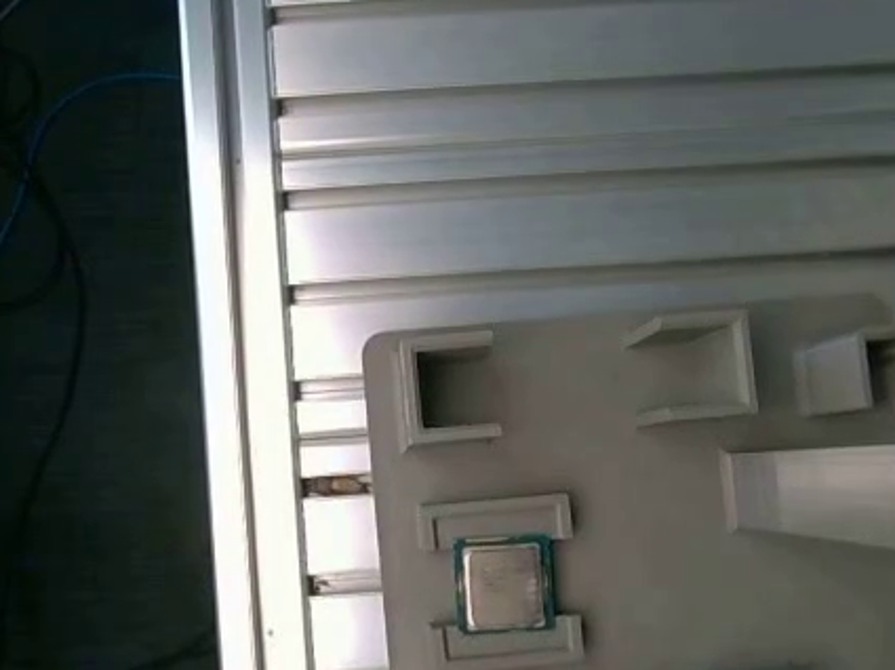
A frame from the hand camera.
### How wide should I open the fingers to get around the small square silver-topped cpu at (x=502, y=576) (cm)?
3.4 cm

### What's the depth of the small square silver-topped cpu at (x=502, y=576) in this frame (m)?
Approximately 0.322 m.

